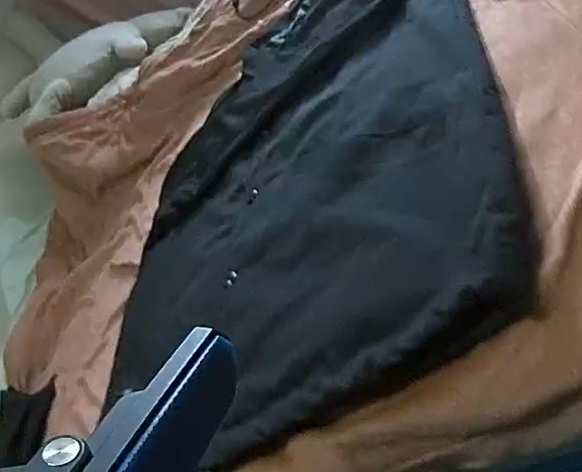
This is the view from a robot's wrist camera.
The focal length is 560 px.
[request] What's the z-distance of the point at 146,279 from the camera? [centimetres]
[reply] Approximately 65cm.
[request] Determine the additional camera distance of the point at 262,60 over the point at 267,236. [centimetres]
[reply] Approximately 35cm.
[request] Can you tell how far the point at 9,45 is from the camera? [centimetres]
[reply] Approximately 184cm.
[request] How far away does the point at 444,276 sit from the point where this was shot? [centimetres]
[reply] Approximately 23cm.
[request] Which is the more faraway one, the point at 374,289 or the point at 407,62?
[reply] The point at 407,62.
